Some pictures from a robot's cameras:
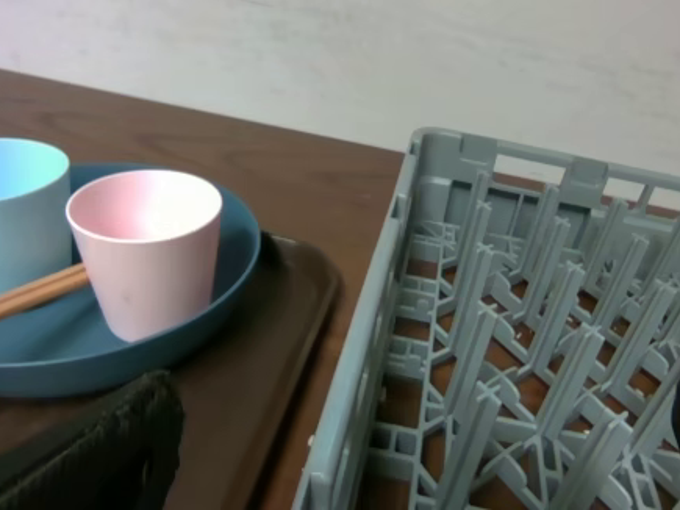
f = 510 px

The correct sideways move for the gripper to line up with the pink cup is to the left.
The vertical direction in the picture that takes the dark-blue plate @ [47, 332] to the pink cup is up.
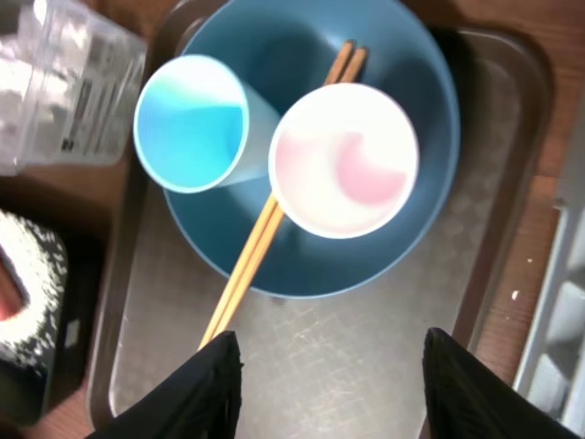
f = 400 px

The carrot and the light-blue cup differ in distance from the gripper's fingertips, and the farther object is the carrot.
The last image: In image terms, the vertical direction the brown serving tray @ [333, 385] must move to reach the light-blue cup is up.
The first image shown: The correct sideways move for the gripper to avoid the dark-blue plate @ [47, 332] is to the right.
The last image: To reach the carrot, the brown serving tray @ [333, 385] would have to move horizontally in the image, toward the left.
